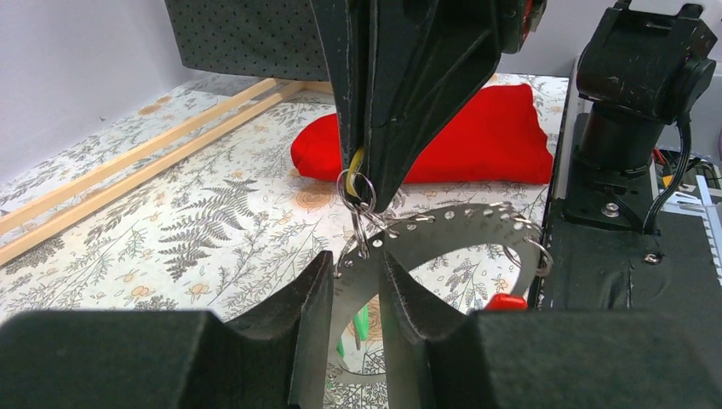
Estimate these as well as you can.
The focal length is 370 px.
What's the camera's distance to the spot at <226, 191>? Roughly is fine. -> 444 mm
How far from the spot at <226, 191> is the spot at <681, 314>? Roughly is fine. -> 445 mm
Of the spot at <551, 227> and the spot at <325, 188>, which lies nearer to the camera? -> The spot at <551, 227>
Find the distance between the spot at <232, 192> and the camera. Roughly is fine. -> 440 mm
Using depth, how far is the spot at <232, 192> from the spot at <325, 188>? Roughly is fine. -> 115 mm
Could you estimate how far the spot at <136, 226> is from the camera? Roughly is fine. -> 414 mm
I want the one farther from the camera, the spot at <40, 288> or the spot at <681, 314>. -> The spot at <40, 288>
